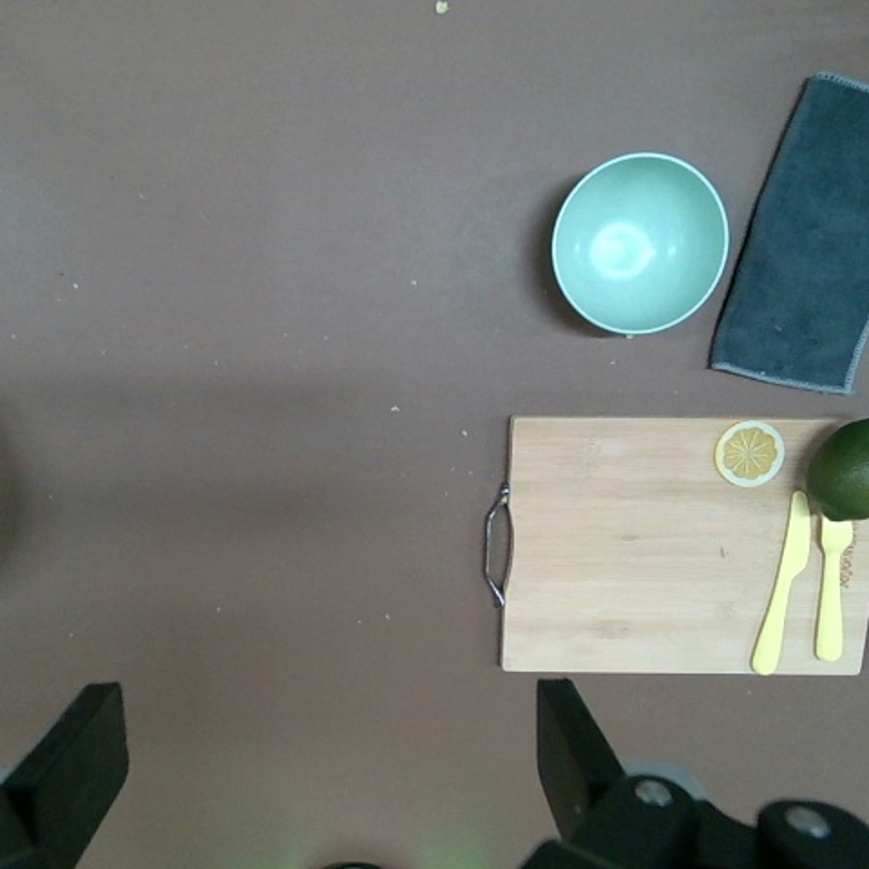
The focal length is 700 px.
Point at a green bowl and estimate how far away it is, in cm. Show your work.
Position in the image: (641, 227)
Edge pixels: (640, 154), (640, 334)
Span in the image = 334 − 154 = 180 px
Actual span ≈ 13.5 cm
Distance from the camera = focal length × actual span / span in the image = 700 × 13.5 / 180 = 52.5 cm
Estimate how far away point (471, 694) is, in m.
0.659
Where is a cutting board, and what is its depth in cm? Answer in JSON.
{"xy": [641, 571], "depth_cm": 61.9}
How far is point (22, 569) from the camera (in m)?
0.645
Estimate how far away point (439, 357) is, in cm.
60.0
